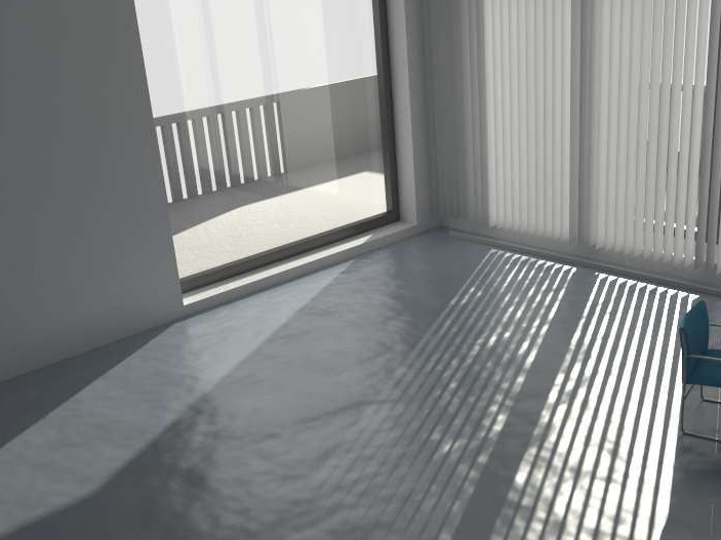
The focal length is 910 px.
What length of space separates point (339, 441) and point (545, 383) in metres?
1.57

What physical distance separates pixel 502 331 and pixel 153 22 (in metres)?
3.93

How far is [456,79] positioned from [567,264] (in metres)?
2.22

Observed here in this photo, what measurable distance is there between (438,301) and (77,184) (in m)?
3.20

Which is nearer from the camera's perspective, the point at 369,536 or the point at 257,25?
the point at 369,536

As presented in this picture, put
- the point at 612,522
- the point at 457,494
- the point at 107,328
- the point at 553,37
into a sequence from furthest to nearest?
the point at 553,37 > the point at 107,328 > the point at 457,494 > the point at 612,522

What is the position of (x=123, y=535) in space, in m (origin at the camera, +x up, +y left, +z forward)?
(-1.49, 1.33, 5.05)

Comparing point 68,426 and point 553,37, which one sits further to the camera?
point 553,37

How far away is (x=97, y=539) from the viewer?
16.5 ft

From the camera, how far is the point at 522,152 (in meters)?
8.98

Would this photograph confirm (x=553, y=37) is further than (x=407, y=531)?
Yes

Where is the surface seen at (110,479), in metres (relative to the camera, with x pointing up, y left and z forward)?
(-1.31, 1.57, 5.64)

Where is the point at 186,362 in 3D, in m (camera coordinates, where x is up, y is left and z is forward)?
(-0.74, 1.39, 7.25)

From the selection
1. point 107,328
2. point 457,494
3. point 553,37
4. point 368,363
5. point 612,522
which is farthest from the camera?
point 553,37

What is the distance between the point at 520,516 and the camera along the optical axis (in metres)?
4.92

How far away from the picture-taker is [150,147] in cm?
768

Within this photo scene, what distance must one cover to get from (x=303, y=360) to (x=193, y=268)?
1.99 metres

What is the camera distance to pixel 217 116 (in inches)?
333

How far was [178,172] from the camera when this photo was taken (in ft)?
27.2

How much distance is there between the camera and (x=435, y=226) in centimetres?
1024

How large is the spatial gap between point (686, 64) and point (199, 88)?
4.17 metres

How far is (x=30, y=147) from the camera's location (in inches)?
275

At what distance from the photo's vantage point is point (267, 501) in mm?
5258
